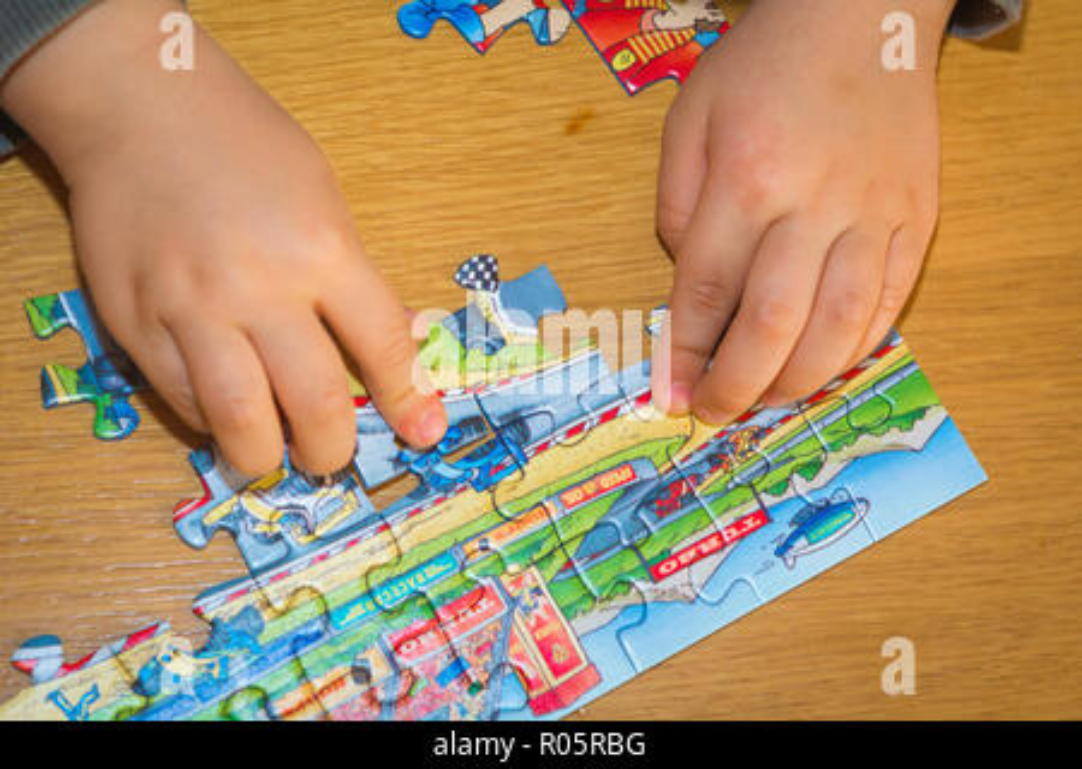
Q1. What is the distance between the camera and the scattered puzzle piece located at column 92, row 373?
A1. 26.5 centimetres.

